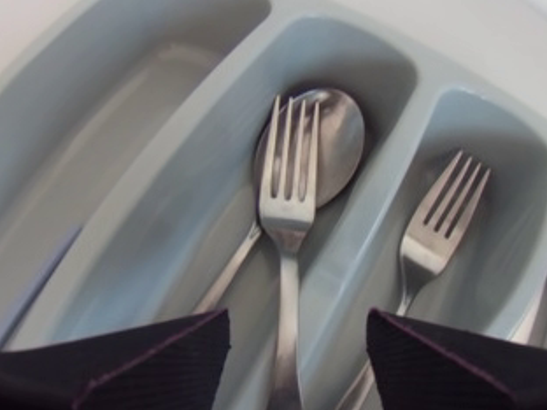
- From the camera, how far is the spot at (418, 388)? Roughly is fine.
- About 83 millimeters.
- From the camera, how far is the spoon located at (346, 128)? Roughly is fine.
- About 162 millimeters.
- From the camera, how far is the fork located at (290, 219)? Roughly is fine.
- About 154 millimeters.
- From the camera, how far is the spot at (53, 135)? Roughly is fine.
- About 169 millimeters.
